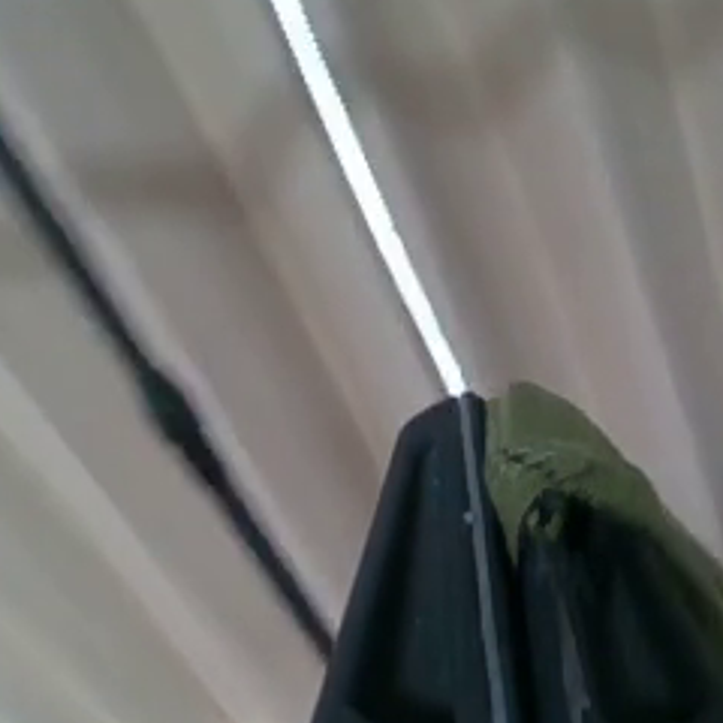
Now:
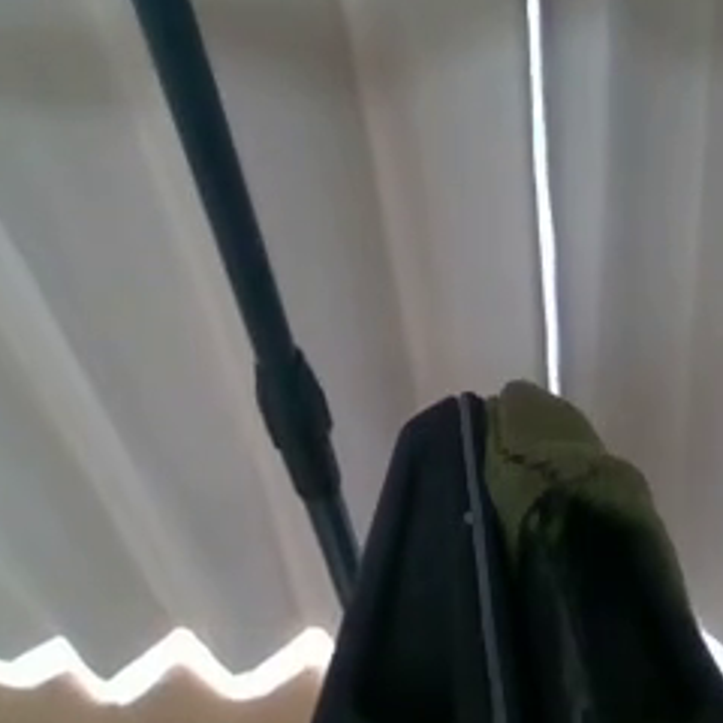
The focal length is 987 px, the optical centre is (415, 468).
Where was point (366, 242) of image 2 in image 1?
[287, 334]
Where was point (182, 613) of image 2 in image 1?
[244, 715]
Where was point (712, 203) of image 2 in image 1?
[539, 238]
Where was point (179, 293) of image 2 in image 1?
hidden
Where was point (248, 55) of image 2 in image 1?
[152, 206]
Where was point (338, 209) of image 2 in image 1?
[256, 310]
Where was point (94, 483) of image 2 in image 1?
[137, 597]
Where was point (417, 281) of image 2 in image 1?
[337, 358]
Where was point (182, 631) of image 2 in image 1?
out of view
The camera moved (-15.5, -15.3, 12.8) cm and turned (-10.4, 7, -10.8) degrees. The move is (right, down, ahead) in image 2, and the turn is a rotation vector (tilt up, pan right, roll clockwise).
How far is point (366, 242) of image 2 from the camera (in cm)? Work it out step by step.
Match in image 1: (287, 334)
Lens distortion: small
Corrected for the turn = (287, 334) rotated by (10.4, -7, 10.8) degrees = (201, 105)
Parallax in x = 201 - 366 = -165 px
Pixels from centre = 201 - 415 = -214 px
Depth = (focal length × move right - pixels from centre × move ahead) / parallax = (987 × (-15.5) - (-214) × 12.8) / (-165) = (-15298.5 - (-2739.2)) / (-165) = -12559.3 / (-165) = 76.1 cm
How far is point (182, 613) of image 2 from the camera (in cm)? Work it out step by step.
Match in image 1: (244, 715)
Lens distortion: small
Corrected for the turn = (244, 715) rotated by (10.4, -7, 10.8) degrees = (96, 489)
Parallax in y = 489 - 613 = -124 px
Pixels from centre = 489 - 468 = 21 px
Depth = (focal length × move down - pixels from centre × move ahead) / parallax = (987 × (-15.3) - 21 × 12.8) / (-124) = (-15101.1 - 268.8) / (-124) = -15369.9 / (-124) = 124.0 cm
